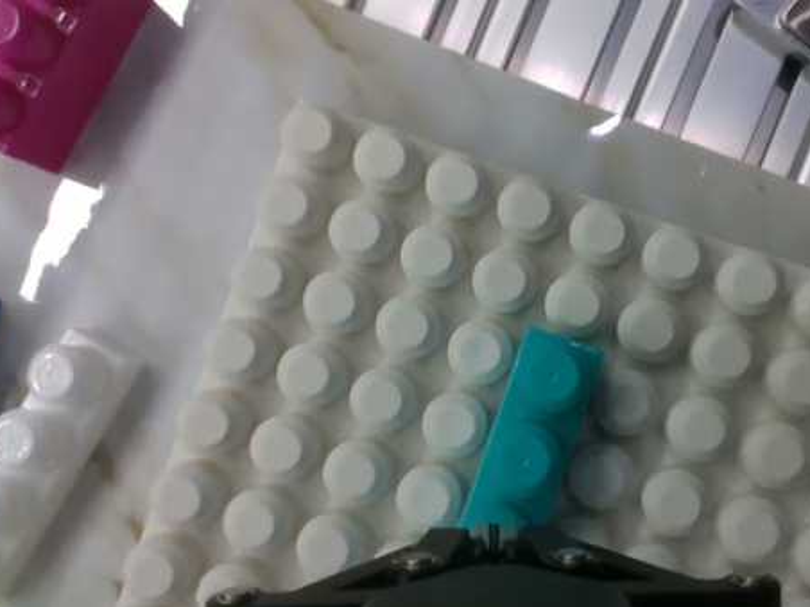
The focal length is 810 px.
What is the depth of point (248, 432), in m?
0.345
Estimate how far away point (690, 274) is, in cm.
33.0
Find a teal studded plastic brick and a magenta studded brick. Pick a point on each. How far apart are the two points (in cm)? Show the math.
Teal studded plastic brick: at (533, 436), depth ≈ 30.2 cm
Magenta studded brick: at (20, 72), depth ≈ 34.1 cm
Gap across the image ≈ 26.0 cm
Depth gap = 34.1 - 30.2 = 3.9 cm
Distance = √(gap across the image² + depth gap²) = √(26.0² + 3.9²) = 26.3 cm
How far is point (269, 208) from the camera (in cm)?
33.9
